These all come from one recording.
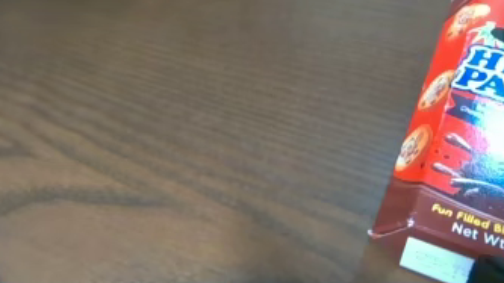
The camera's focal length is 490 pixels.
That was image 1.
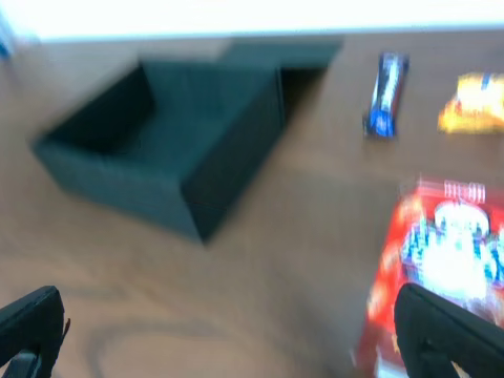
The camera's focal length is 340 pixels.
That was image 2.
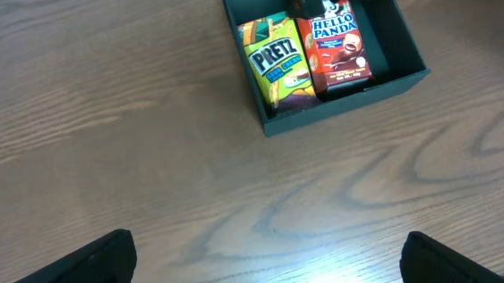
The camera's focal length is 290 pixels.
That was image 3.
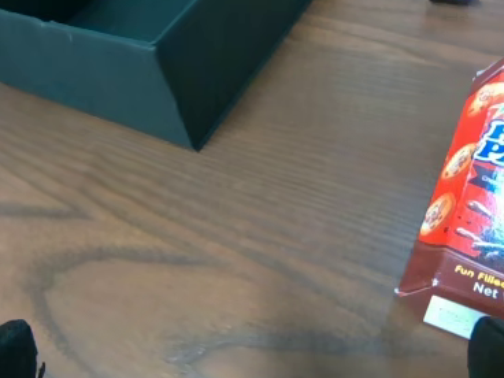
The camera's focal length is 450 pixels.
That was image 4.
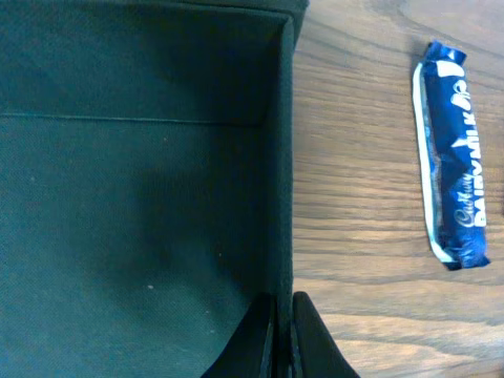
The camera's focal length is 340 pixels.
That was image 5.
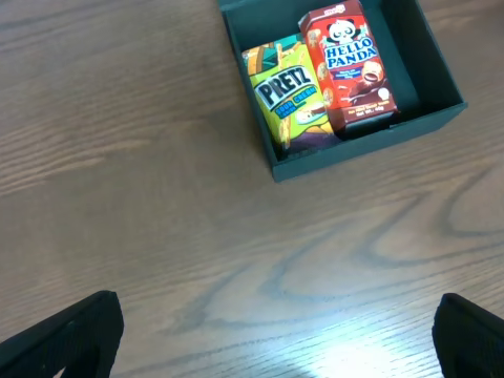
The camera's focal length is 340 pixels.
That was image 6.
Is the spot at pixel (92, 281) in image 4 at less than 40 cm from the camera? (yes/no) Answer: yes
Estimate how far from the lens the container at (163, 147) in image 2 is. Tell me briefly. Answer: About 41.6 cm from the camera.
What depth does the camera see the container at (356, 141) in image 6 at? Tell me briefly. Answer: 32.5 cm or so.
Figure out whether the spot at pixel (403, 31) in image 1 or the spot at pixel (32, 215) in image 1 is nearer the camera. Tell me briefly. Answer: It's the spot at pixel (32, 215) in image 1.
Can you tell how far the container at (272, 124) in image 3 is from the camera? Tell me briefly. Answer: Estimated at 33.6 cm.
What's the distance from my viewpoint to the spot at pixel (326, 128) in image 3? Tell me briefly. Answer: I'd estimate 39.8 cm.
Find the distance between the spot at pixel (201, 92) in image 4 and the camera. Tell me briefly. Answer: I'd estimate 26.1 cm.
